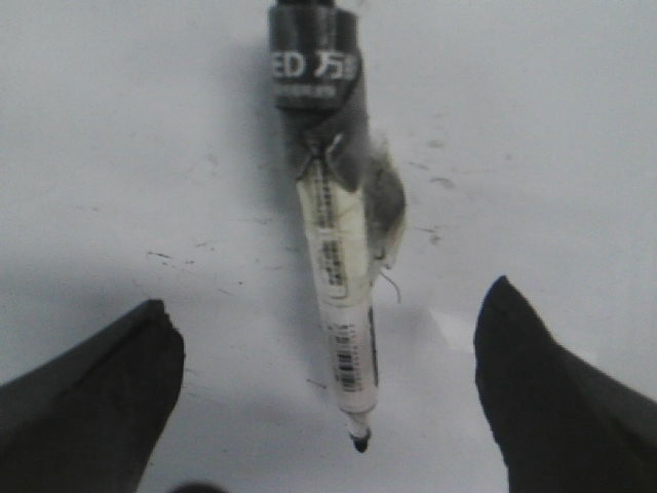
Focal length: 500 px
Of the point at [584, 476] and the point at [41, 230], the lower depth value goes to the point at [584, 476].
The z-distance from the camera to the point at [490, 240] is 0.149 m.
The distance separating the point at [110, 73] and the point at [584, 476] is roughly 0.141 m.
